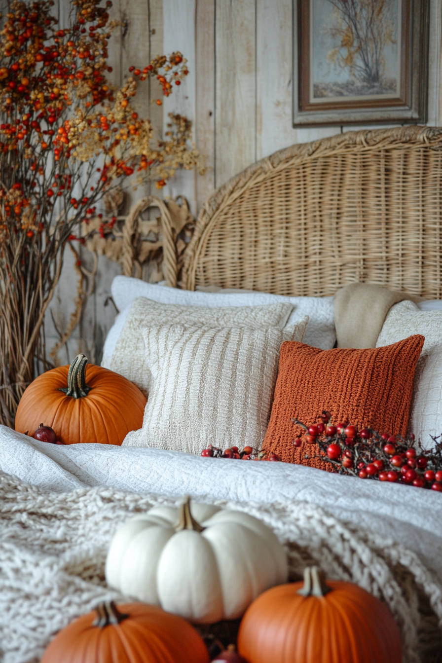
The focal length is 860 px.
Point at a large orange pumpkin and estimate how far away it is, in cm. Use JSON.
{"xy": [81, 404], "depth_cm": 228.8}
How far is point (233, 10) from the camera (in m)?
2.83
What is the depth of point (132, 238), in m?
3.02
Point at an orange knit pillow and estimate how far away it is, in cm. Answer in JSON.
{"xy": [341, 392], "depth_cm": 197.3}
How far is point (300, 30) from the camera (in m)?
2.71
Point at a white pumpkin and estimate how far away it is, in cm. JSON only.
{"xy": [195, 562], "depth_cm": 138.9}
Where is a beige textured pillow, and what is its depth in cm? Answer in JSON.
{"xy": [210, 385], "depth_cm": 216.2}
